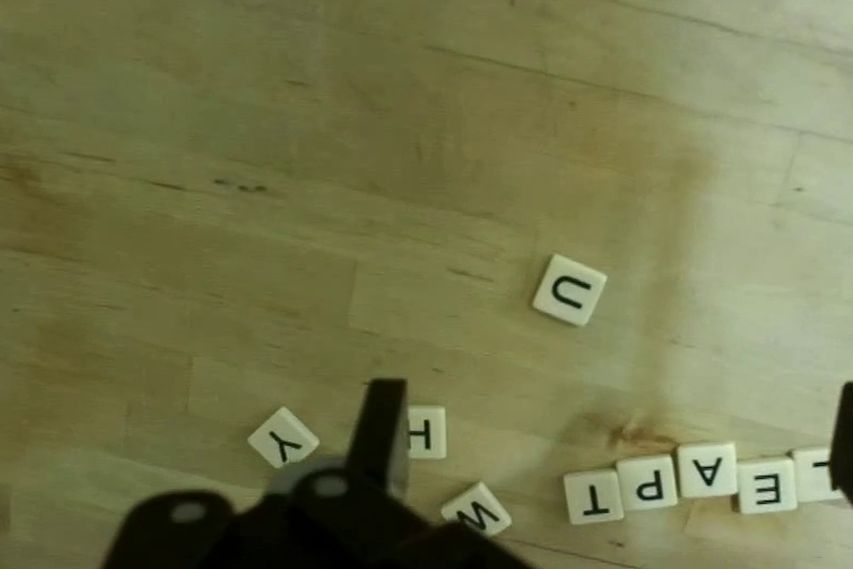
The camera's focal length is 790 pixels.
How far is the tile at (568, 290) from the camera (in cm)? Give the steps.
Actual size ≈ 1.9 cm
Opposite edges: (542, 279), (597, 303)
Size in the image = √((597 - 542)² + (303 - 279)²) = 60 px
Distance from the camera = focal length × actual size / size in the image = 790 × 1.9 / 60 = 25.0 cm
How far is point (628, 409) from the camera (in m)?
0.27
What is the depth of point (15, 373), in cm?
28.6
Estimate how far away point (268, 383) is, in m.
0.28
